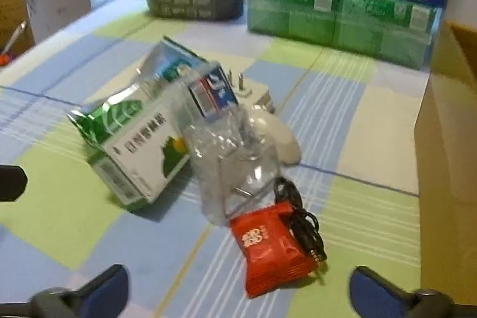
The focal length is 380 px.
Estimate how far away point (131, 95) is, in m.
0.336
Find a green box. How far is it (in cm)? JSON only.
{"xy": [291, 8], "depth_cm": 48.1}
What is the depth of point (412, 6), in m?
0.414
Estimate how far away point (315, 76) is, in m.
0.445
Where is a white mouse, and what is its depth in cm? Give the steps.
Pixel: (266, 122)
Edges: (256, 108), (298, 162)
Apparent size = sqrt((298 - 256)^2 + (162 - 108)^2) = 68 px
Physical size: about 6.1 cm
Depth = focal length * physical size / apparent size = 380 * 6.1 / 68 = 34.1 cm
